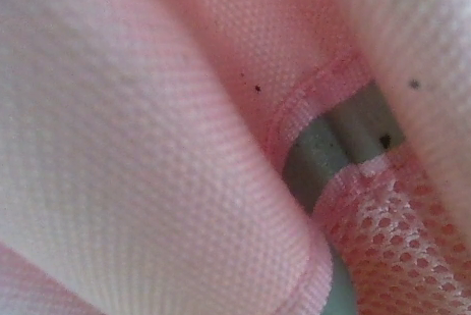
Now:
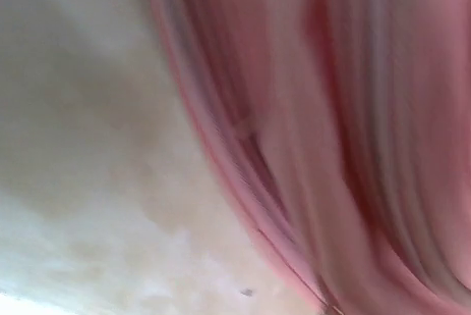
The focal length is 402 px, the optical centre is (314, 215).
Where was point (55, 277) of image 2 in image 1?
out of view
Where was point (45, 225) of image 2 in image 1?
out of view
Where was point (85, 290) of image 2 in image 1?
out of view
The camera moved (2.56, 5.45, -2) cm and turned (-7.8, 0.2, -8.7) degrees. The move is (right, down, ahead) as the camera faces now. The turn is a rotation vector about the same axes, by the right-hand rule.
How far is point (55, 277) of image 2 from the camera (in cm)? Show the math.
Same point in image 1: out of view, so can't triangulate
Estimated depth ≈ 12.9 cm
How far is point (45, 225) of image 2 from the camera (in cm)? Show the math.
Same point in image 1: out of view, so can't triangulate
Estimated depth ≈ 12.2 cm
